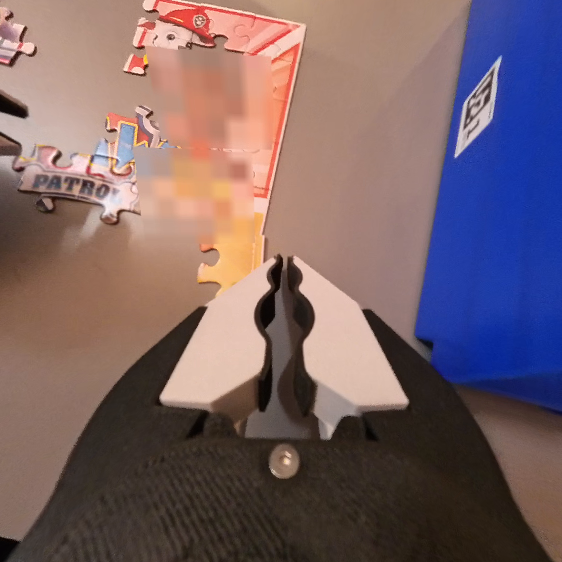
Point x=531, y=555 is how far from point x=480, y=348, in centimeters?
6.3

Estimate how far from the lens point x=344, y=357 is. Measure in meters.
0.075

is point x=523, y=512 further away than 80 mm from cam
yes

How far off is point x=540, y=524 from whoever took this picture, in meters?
0.138

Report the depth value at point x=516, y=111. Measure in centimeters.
10.6

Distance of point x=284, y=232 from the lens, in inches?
6.5

